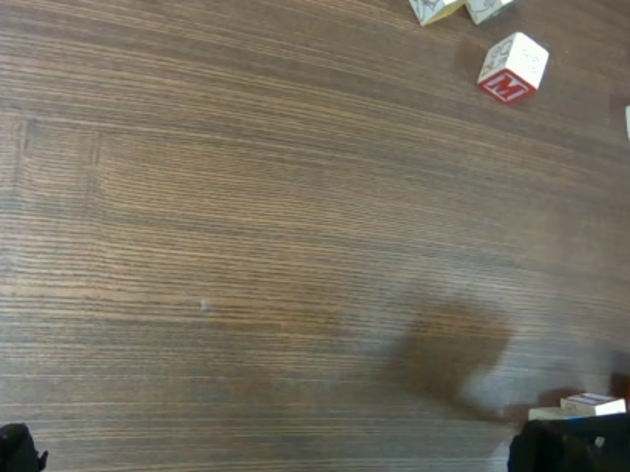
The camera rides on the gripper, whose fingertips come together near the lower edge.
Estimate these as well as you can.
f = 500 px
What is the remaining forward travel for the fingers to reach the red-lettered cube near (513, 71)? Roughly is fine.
12 inches forward.
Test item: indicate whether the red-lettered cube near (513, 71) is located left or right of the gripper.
Right!
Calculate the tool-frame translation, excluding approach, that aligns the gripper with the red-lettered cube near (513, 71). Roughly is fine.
6 inches right, then 2 inches up.
